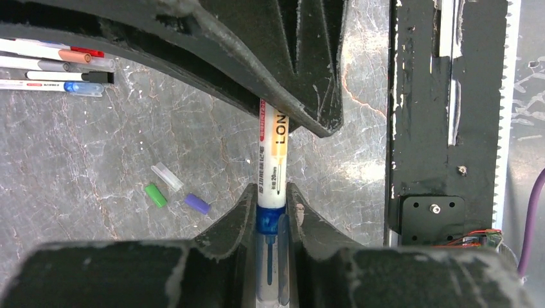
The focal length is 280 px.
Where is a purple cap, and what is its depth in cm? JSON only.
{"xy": [191, 200], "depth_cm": 33.1}
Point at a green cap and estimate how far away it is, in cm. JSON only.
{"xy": [152, 192], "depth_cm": 33.3}
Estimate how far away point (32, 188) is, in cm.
35.1
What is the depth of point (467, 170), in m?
0.31
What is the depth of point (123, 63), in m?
0.32
